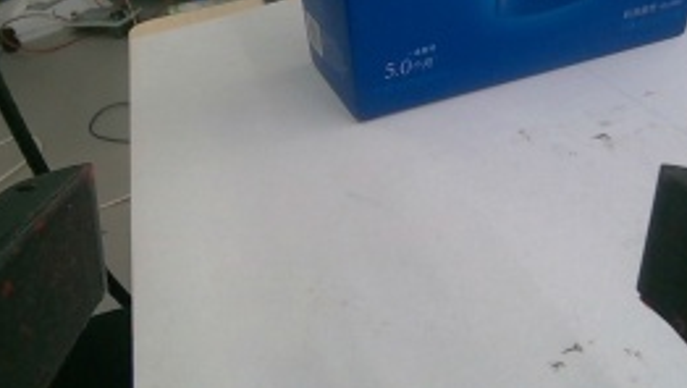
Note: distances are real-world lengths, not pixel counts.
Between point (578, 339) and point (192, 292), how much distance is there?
0.174 m

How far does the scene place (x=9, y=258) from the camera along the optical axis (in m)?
0.066

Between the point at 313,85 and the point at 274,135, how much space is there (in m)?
0.067

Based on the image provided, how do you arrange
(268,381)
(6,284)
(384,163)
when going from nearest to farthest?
(6,284), (268,381), (384,163)

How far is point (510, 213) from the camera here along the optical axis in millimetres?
291

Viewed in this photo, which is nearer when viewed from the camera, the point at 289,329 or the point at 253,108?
the point at 289,329

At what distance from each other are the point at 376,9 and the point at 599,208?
0.163 m

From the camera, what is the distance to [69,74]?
6.988 ft

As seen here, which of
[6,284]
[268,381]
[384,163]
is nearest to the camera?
[6,284]

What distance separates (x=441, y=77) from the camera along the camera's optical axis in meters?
0.370

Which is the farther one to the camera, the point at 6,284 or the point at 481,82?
the point at 481,82

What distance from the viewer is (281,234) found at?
0.304 meters

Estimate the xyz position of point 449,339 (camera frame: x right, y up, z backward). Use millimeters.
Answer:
(43, -59, -240)

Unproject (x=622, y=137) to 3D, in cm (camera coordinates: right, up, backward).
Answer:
(15.6, 3.2, -32.6)

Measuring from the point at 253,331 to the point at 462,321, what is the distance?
3.62 inches

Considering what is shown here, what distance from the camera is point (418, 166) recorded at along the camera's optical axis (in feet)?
1.088

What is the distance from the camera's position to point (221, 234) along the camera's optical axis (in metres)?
0.311

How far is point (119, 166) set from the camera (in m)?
1.558

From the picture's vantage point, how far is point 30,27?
247.2 cm

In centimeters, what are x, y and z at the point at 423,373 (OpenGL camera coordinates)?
(3.1, -7.0, -23.0)

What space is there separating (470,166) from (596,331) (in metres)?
0.119

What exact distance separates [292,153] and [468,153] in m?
0.108

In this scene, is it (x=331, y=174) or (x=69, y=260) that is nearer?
(x=69, y=260)
